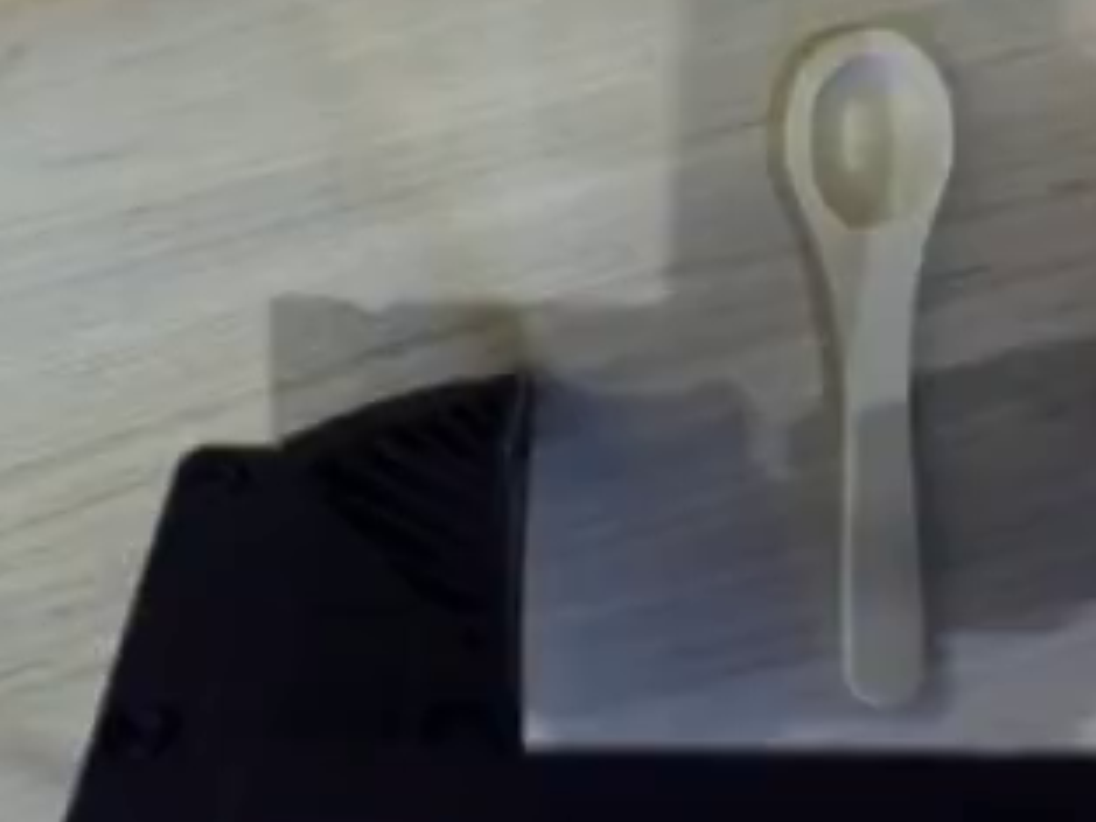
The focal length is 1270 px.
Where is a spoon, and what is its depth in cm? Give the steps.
Location: (866, 117)
Opposite edges: (864, 29), (864, 701)
Size in the image = 701 - 29 = 672 px
Actual size ≈ 11.2 cm
Distance from the camera = focal length · actual size / size in the image = 1270 · 11.2 / 672 = 21.2 cm
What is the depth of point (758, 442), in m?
0.211
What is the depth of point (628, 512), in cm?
21.3
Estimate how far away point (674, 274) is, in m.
0.204
